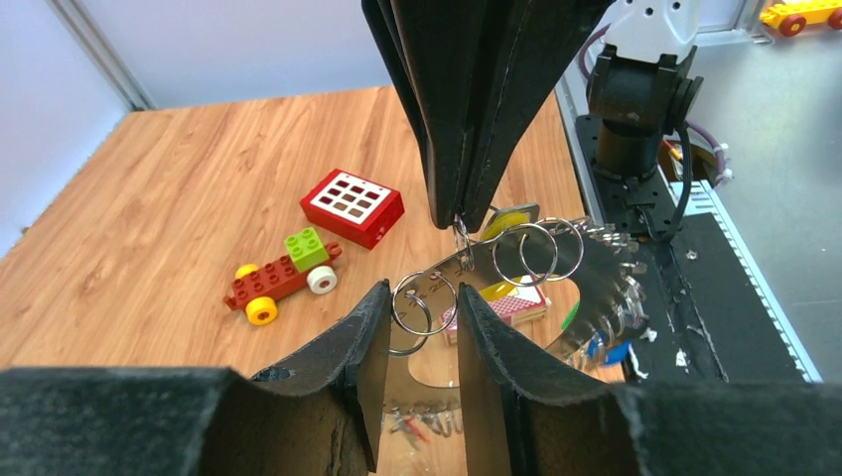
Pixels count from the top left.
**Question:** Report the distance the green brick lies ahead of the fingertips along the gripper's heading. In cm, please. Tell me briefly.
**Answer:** Approximately 17.3 cm.

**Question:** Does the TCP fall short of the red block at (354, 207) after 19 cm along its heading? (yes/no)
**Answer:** yes

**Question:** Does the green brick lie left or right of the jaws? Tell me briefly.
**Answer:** Left for the green brick.

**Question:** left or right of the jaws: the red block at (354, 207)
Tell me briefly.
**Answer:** Left for the red block at (354, 207).

